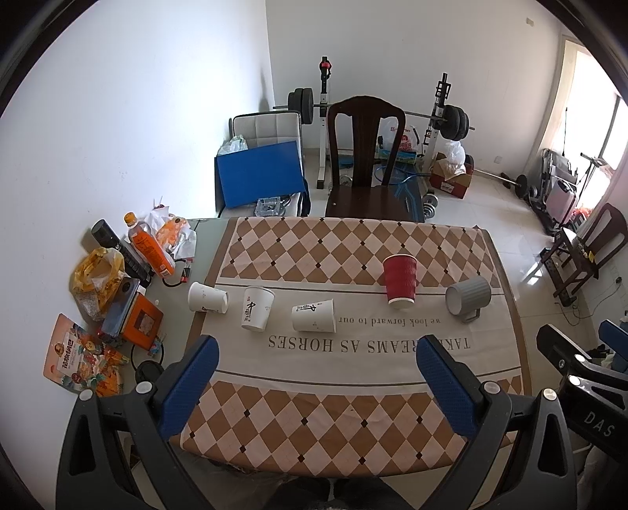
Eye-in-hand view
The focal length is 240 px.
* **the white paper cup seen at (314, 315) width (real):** 6.1cm
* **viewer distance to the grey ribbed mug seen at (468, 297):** 48.3cm
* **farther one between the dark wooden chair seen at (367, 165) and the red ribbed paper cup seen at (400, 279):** the dark wooden chair
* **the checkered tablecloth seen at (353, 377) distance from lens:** 46.9cm
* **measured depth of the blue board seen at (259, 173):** 118.3cm
